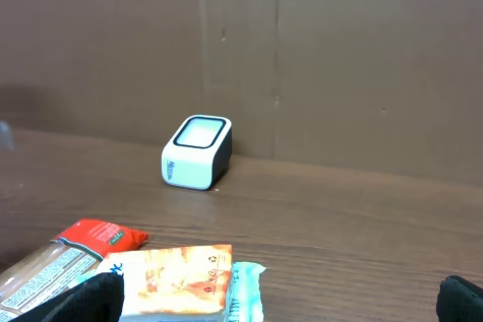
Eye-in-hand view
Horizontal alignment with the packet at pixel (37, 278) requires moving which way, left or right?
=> left
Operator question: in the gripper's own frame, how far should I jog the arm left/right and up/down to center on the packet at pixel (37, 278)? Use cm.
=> left: 22.8 cm / down: 14.6 cm
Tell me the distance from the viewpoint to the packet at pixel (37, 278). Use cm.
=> 30.3 cm
